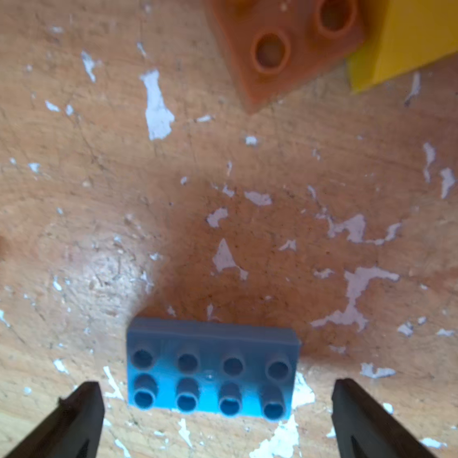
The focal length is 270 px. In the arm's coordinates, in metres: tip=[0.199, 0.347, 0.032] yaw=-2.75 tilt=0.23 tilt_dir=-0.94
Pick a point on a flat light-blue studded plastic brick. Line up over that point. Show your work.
Flat light-blue studded plastic brick: pixel (208, 368)
Spot straight below the gripper: (219, 389)
Error right in the image ≈ -0.004 m
Error up in the image ≈ 0.007 m
Image right, in the arm's axes = (cos(yaw), sin(yaw)) = (cos(-2.75), sin(-2.75)) = (-0.924, -0.382)
Image up, in the arm's axes = (-sin(yaw), cos(yaw)) = (0.382, -0.924)
Move = error right × image right + error up × image up = -0.004 × (-0.924, -0.382) + 0.007 × (0.382, -0.924) = (0.006, -0.005) m
New position = tip + move = (0.199, 0.347) + (0.006, -0.005) = (0.205, 0.342) m
Distance to move = √(0.006² + (-0.005)²) = 0.008 m
Lined up already (within 0.02 m)? 0.008 < 0.02, so yes
